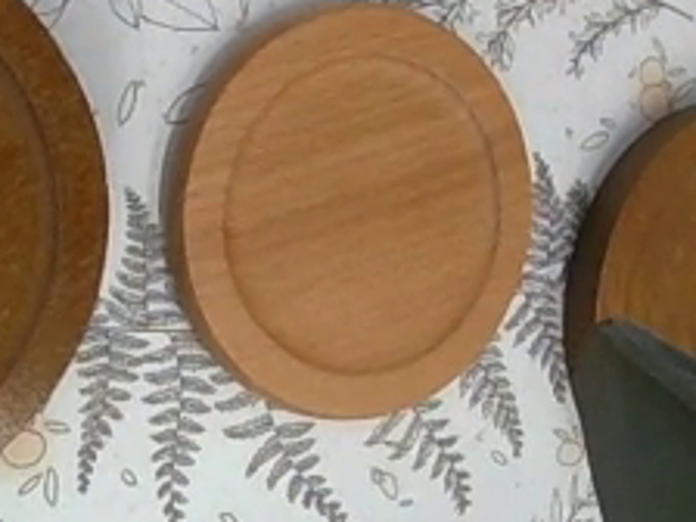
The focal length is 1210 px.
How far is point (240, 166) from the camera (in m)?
0.247
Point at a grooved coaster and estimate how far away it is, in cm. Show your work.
Position in the image: (355, 184)
Edges: (351, 7), (351, 414)
Size in the image = 414 − 7 = 407 px
Actual size ≈ 8.7 cm
Depth = focal length × actual size ÷ size in the image = 1210 × 8.7 ÷ 407 = 25.9 cm
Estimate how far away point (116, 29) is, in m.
0.240
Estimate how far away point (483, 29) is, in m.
0.281
